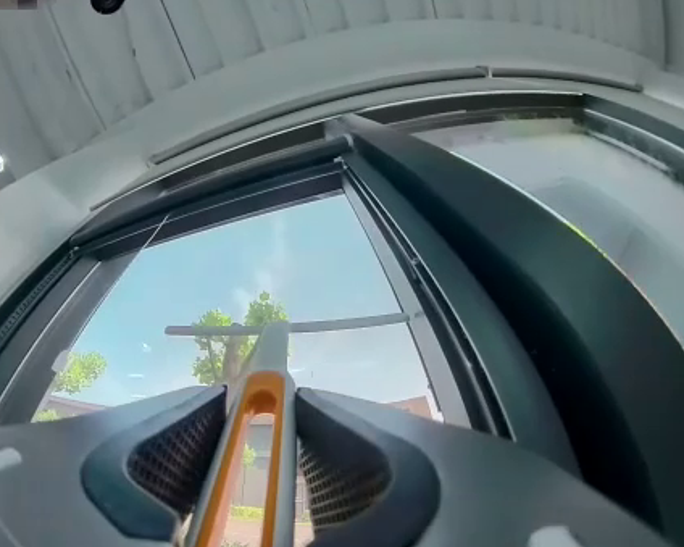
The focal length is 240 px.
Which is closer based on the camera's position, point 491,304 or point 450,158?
point 491,304

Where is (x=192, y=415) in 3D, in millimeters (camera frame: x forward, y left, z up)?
(68, 50, -52)

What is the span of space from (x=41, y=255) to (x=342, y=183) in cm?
84.3

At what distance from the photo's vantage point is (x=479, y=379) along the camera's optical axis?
0.456 feet

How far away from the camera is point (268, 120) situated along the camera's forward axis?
0.978m

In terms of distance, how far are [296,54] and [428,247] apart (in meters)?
1.260

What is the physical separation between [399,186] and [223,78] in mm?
1217

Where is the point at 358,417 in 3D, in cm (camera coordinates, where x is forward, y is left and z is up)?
(7.6, -0.8, -4.7)

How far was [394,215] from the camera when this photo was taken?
262 millimetres

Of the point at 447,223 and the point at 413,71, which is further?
the point at 413,71

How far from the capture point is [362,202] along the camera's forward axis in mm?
375

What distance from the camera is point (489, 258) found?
170mm

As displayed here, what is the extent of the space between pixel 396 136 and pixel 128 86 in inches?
63.76

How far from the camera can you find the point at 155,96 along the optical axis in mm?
936

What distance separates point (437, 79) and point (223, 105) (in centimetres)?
104.0

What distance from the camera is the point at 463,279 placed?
180 mm

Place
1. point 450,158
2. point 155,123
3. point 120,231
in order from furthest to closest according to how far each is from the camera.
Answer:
1. point 155,123
2. point 120,231
3. point 450,158

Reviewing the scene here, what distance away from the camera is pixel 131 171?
0.764 meters

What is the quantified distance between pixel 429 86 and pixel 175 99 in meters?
1.276

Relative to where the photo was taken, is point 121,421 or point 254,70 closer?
point 121,421

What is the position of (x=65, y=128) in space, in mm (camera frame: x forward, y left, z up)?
(786, 1774, 1030)

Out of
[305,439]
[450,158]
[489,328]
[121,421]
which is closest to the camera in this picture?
[121,421]

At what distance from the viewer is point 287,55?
0.913 meters
